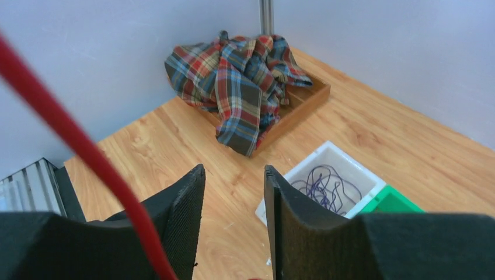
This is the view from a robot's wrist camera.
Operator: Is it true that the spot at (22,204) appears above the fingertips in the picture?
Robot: No.
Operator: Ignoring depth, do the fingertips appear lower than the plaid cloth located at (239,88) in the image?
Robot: Yes.
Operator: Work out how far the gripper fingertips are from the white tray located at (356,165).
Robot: My estimate: 13.2in.
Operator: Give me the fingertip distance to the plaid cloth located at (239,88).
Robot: 14.2in.
